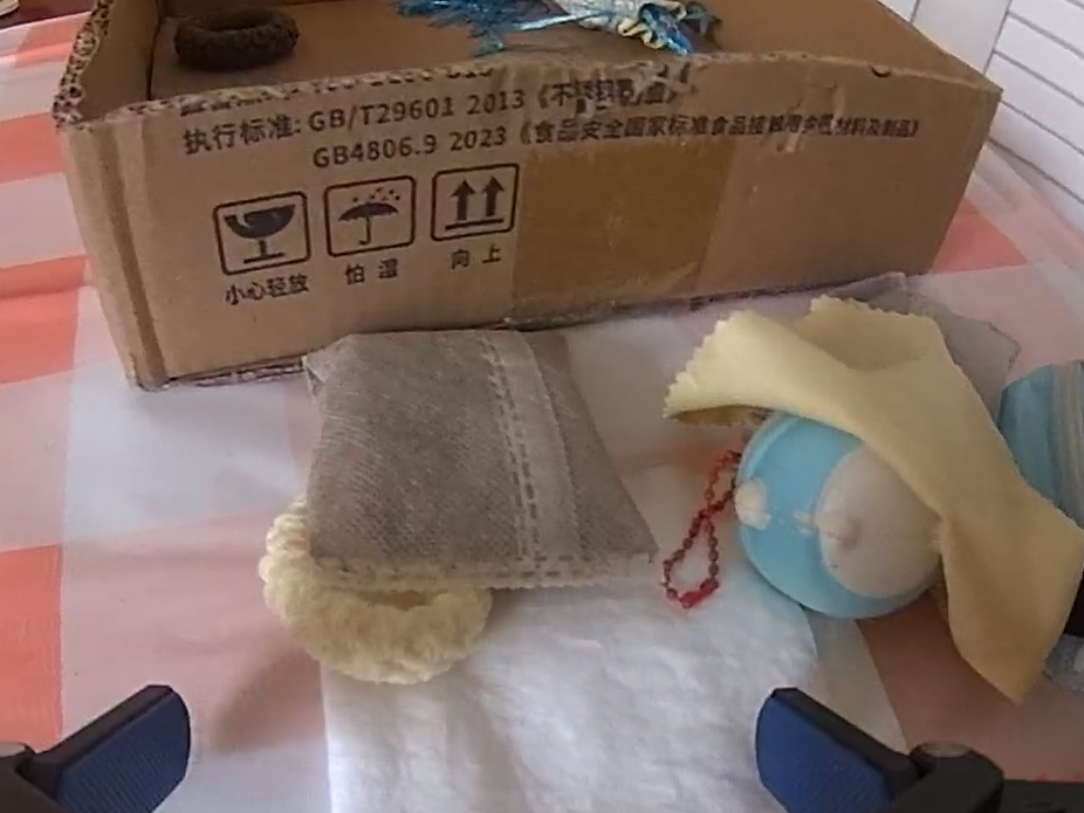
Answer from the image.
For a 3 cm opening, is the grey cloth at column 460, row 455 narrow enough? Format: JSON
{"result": false}

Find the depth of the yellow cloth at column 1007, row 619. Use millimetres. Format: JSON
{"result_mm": 149}

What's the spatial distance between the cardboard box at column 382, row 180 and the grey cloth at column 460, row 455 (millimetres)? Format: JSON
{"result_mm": 63}

